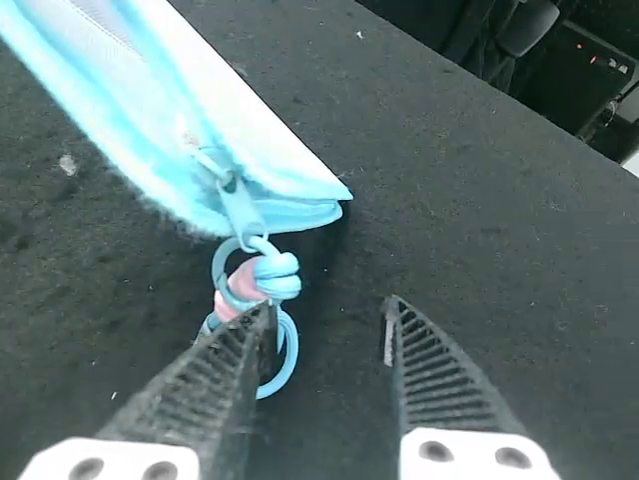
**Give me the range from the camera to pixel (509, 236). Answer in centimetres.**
29.3 centimetres.

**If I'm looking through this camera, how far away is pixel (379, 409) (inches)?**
8.4 inches.

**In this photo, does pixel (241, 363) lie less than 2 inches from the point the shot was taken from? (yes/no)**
No.

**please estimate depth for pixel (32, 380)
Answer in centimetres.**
18.7 centimetres.

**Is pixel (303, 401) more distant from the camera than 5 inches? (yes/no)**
Yes.

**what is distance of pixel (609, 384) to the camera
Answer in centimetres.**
25.1 centimetres.

